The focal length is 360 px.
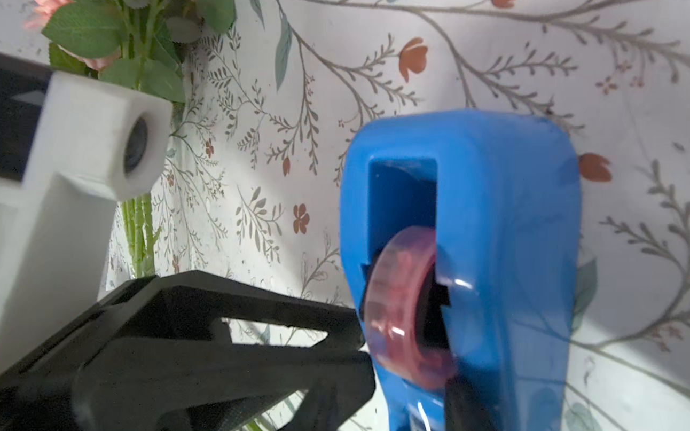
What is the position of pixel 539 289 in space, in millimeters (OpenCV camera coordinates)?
(50, 18, 87)

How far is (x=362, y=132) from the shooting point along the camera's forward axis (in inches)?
3.96

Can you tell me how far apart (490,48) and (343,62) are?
79mm

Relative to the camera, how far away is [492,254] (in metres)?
0.074

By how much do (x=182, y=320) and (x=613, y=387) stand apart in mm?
151

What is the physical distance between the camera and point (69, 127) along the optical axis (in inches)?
4.06

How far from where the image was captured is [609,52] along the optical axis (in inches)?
3.60

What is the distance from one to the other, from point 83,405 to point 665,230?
14.9 centimetres

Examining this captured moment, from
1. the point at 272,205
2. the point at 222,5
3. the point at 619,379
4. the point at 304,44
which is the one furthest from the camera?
the point at 222,5

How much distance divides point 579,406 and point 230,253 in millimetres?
235

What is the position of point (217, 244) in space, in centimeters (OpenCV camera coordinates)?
(-9.7, 2.0, 29.6)

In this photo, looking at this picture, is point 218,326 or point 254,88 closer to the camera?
point 218,326

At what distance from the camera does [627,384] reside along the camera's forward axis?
0.095 meters

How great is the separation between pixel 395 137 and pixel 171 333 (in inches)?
4.54

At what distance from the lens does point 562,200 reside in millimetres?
92

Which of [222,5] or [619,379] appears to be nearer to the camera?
[619,379]

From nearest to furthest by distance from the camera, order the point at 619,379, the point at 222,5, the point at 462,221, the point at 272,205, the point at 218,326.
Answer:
the point at 462,221, the point at 619,379, the point at 218,326, the point at 272,205, the point at 222,5

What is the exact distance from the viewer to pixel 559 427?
0.355 feet

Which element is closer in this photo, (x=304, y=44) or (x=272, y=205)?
(x=304, y=44)

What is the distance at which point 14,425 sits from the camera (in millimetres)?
99

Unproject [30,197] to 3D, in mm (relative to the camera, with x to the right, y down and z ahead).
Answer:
(-80, -5, 104)

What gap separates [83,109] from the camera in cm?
10.3

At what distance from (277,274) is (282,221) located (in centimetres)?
3.2
